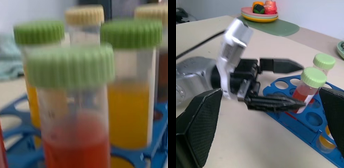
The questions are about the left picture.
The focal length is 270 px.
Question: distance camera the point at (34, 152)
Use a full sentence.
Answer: The point at (34, 152) lies at roughly 167 mm from the camera.

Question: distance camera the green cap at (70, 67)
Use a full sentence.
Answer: The green cap at (70, 67) lies at roughly 96 mm from the camera.

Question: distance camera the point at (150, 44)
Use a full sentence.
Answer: The point at (150, 44) lies at roughly 148 mm from the camera.

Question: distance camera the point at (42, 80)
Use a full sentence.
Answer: The point at (42, 80) lies at roughly 98 mm from the camera.

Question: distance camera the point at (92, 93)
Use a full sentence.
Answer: The point at (92, 93) lies at roughly 103 mm from the camera.

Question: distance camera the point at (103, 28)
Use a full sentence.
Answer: The point at (103, 28) lies at roughly 157 mm from the camera.

